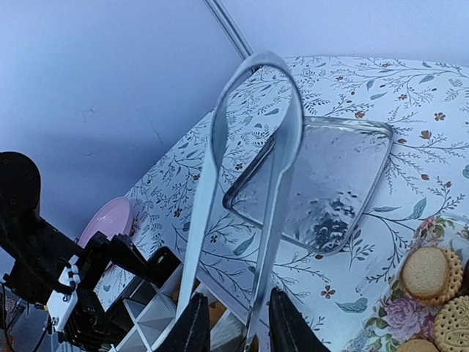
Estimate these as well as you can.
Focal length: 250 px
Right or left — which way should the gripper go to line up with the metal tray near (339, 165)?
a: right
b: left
a: right
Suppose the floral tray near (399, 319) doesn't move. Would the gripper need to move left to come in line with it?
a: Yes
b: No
b: No
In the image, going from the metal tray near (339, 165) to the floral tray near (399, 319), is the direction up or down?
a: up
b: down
b: down
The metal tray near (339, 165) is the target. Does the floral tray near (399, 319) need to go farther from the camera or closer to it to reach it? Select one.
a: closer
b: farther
b: farther
